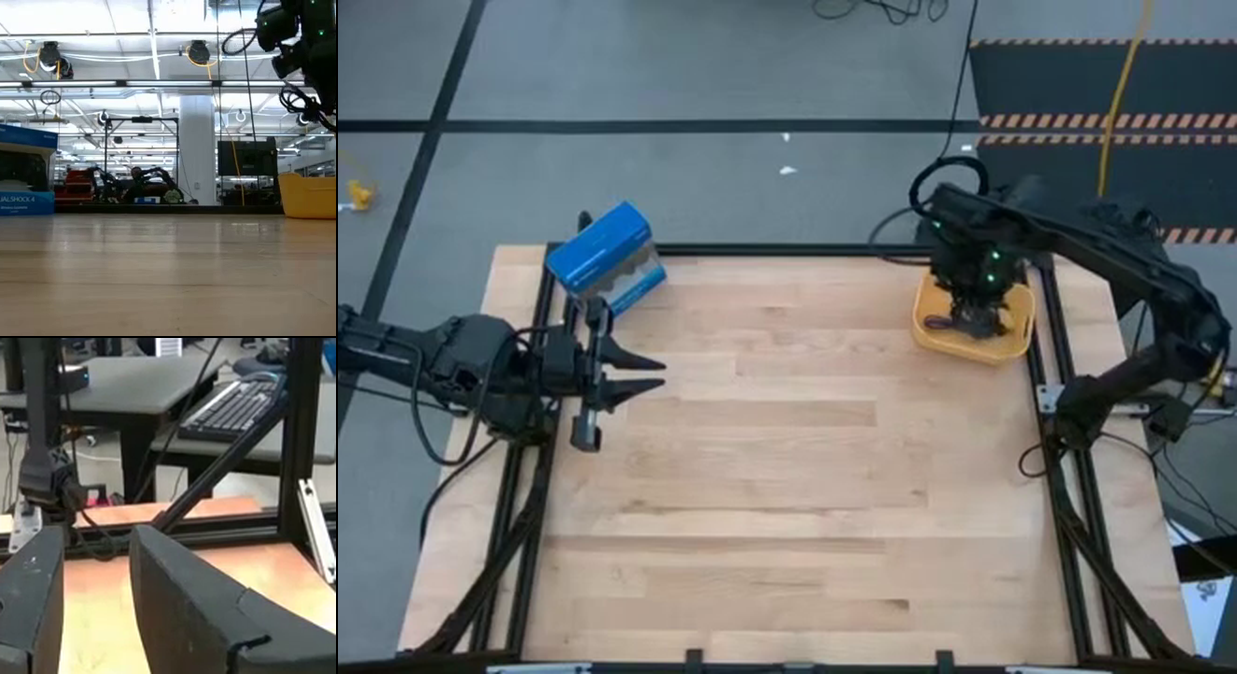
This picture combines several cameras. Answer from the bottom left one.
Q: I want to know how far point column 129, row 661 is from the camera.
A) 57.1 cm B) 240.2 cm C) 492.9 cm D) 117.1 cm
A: A
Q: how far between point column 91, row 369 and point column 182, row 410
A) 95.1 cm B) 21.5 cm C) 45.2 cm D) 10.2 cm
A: C
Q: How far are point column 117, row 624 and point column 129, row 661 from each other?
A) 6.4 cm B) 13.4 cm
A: A
